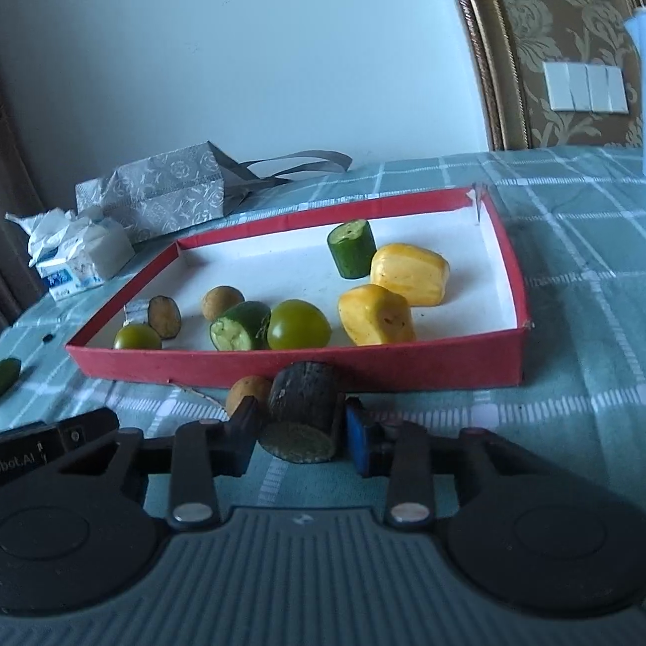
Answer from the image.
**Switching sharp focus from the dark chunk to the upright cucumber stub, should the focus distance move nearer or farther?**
farther

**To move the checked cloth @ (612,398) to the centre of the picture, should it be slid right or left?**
left

